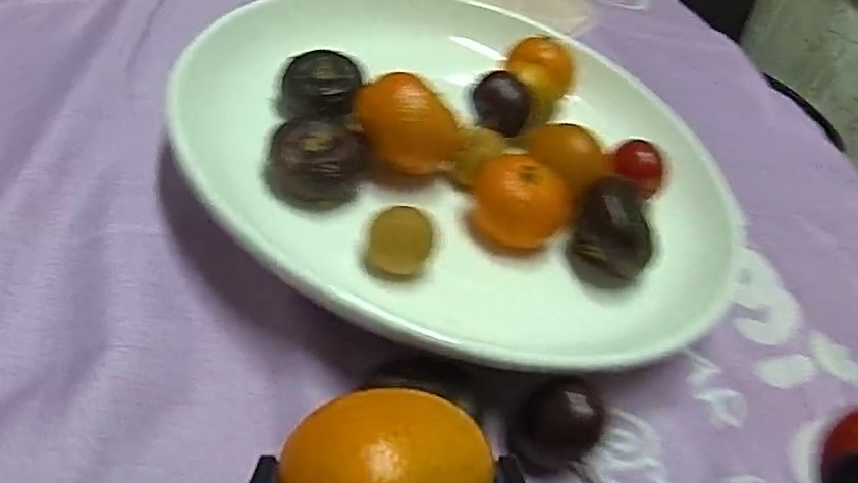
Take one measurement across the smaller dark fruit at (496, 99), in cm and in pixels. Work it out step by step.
Physical size ≈ 2.7 cm
Endpoints: (473, 88), (530, 115)
Size in pixels = √((530 − 473)² + (115 − 88)²) = 63 px
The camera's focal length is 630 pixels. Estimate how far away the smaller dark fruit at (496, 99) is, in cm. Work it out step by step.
Depth = focal length × physical size / size in pixels = 630 × 2.7 / 63 = 27.0 cm
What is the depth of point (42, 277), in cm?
19.3
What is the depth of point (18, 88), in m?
0.257
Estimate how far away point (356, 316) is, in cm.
17.3
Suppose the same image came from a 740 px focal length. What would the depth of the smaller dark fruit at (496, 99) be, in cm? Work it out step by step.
Depth = focal length × physical size / size in pixels = 740 × 2.7 / 63 = 31.7 cm
